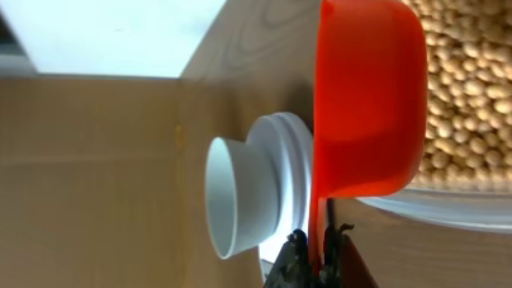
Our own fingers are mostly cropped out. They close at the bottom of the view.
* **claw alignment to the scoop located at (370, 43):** 0.017 m right / 0.045 m up.
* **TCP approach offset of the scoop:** 0.034 m.
